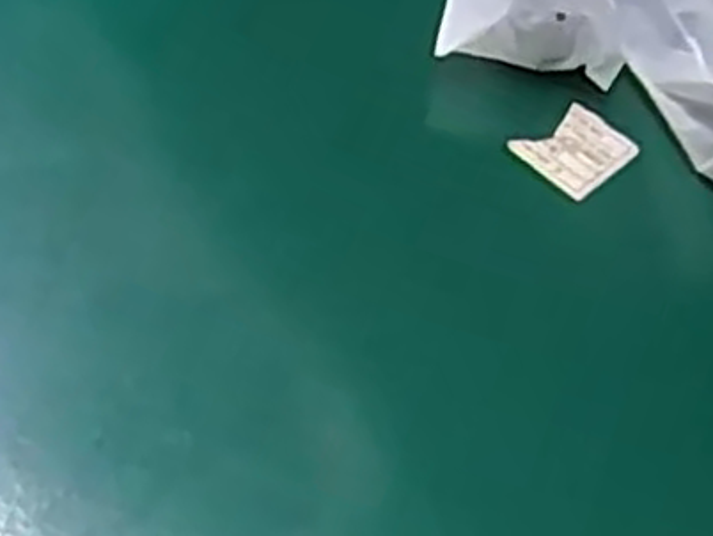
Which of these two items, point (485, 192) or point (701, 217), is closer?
point (701, 217)

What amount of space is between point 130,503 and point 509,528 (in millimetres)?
316

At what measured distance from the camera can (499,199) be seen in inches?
24.05

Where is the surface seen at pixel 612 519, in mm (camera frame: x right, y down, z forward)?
(146, 142, 722)

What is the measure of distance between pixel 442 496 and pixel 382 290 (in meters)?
0.141

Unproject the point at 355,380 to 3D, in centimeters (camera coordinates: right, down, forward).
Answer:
(0.0, 7.1, 80.0)

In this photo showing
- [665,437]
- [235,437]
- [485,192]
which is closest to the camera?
[485,192]

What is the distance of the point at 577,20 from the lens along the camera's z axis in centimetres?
33.4

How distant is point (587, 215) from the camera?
59.7 centimetres

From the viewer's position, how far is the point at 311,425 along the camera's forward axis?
0.846m

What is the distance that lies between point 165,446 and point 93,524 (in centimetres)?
10.0

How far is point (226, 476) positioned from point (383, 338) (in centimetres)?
20.0

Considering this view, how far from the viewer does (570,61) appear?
343 millimetres

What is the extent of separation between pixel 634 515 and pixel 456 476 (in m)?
0.114

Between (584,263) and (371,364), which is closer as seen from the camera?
(584,263)

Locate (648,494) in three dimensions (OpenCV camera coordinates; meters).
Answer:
(0.162, 0.125, 0.705)

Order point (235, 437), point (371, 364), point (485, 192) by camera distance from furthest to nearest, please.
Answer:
point (235, 437)
point (371, 364)
point (485, 192)

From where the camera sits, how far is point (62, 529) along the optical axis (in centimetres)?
96.9

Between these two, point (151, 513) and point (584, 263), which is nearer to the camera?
point (584, 263)

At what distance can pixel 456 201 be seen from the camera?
0.637 m

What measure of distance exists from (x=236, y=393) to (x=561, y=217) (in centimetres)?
34.1

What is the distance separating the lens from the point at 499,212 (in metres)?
0.618

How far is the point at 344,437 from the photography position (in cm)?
82.7
